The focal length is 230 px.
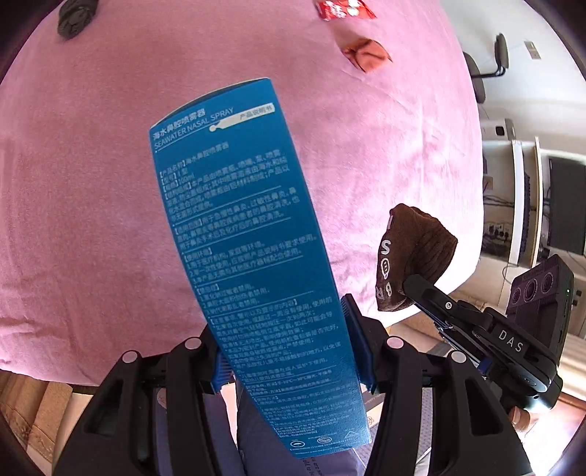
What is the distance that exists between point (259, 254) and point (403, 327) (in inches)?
49.56

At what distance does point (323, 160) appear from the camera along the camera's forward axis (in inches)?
9.06

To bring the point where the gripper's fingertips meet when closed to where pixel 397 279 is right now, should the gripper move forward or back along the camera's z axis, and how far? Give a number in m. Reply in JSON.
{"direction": "forward", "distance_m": 0.027}

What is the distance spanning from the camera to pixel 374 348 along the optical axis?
0.249 feet

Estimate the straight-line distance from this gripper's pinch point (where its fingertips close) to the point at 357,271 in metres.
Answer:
0.165

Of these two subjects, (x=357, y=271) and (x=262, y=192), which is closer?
(x=262, y=192)

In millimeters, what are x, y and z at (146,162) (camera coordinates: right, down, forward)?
(-129, -72, 158)

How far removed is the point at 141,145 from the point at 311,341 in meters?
0.201

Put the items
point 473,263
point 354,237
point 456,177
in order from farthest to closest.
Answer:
point 473,263 > point 456,177 > point 354,237

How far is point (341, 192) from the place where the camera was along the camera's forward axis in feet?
0.809

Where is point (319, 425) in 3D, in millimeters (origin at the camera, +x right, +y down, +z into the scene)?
(12, 85, 80)

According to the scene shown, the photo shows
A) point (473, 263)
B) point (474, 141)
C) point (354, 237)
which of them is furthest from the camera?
point (473, 263)

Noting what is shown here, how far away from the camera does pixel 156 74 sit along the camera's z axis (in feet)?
0.452

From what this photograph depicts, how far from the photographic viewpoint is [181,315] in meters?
0.191

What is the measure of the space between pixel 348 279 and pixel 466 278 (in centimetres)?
45.0

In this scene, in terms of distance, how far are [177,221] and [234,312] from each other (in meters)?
0.035

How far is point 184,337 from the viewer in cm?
19.4

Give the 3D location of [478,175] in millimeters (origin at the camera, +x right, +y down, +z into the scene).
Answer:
(493, -185, 432)

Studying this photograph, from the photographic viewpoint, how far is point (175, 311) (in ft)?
0.618

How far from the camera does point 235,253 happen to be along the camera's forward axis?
0.217 ft

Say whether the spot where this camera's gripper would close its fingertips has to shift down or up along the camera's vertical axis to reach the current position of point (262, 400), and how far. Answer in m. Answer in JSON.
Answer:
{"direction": "down", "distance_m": 0.030}

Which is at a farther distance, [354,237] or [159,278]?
[354,237]

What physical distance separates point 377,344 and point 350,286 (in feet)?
0.656

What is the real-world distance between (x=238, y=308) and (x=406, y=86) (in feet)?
1.298

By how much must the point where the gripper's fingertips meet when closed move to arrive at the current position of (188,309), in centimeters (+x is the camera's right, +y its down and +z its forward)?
(-10.1, 2.7, 6.3)

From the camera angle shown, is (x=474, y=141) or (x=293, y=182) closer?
(x=293, y=182)

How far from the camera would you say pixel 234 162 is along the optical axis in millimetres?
61
